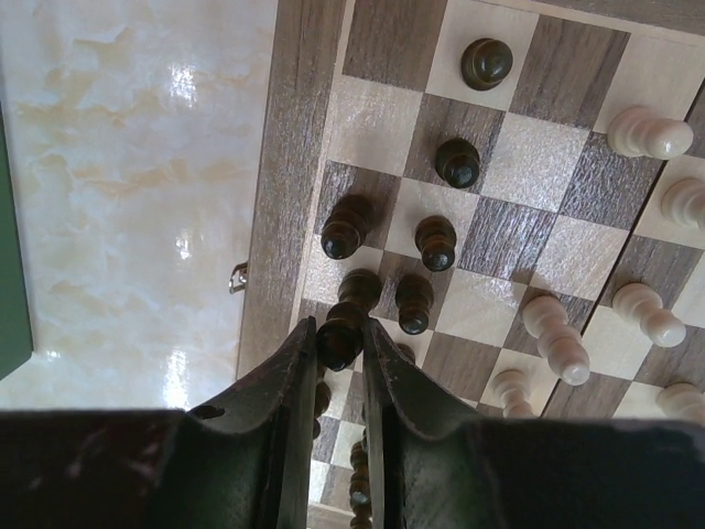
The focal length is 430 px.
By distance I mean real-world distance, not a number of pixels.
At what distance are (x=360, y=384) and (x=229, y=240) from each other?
3.68 inches

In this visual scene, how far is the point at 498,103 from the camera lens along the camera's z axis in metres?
0.149

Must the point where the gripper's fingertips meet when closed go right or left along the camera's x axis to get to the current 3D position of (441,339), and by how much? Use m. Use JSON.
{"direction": "right", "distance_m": 0.042}

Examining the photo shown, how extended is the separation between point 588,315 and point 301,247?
0.121 m

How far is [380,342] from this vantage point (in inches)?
4.56

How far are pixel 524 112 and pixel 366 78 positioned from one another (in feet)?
0.186

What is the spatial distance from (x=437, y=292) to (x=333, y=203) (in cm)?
5.7

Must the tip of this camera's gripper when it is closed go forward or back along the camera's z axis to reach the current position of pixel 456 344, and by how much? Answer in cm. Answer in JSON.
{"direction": "forward", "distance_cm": 3.9}

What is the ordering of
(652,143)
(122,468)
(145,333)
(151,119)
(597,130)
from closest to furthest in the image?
(122,468), (652,143), (597,130), (151,119), (145,333)

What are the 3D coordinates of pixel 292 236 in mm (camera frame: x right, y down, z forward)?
(-25, -13, 179)

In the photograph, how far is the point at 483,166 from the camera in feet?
0.519

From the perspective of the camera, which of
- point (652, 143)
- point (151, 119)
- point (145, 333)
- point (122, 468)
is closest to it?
point (122, 468)

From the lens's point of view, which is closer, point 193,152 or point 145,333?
point 193,152

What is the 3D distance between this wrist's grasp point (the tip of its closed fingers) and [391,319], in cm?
4.4

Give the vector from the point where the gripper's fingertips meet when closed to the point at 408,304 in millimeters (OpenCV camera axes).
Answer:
(25, -6, 13)

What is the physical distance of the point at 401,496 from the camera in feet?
0.199

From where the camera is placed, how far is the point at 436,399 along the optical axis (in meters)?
0.080

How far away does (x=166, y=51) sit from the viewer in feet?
0.593

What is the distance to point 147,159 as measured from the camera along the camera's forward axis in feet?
0.656

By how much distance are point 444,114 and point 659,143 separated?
0.218ft

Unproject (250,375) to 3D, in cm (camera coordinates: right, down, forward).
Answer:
(-2.2, 2.3, 9.3)

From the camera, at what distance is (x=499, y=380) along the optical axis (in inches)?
7.39

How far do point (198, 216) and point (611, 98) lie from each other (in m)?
0.177

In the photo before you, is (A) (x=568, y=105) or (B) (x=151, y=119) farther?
(B) (x=151, y=119)

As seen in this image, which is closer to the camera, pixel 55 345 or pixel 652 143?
pixel 652 143

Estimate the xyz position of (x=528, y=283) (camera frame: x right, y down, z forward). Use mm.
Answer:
(71, 6, 173)

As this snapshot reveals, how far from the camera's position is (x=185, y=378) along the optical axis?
0.248m
